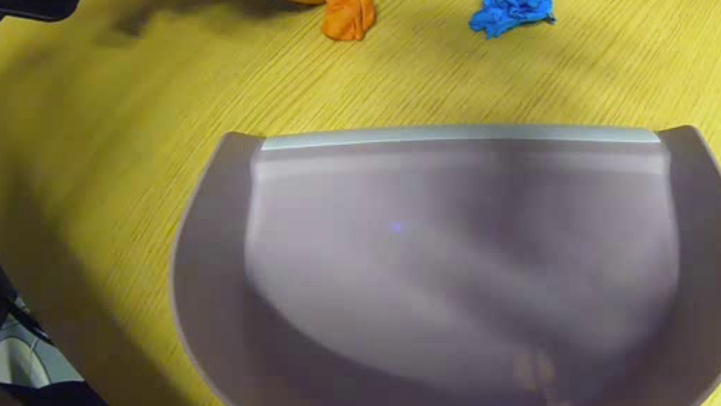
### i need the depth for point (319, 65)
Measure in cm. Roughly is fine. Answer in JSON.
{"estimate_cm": 23}

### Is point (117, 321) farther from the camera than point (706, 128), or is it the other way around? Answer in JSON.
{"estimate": "point (117, 321)"}

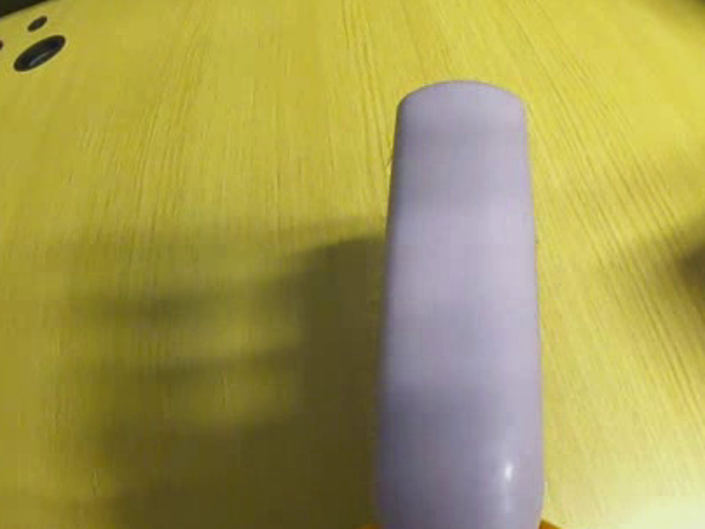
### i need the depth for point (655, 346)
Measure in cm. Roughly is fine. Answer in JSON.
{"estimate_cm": 22}

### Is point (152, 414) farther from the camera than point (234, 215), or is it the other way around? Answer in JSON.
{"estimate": "point (234, 215)"}

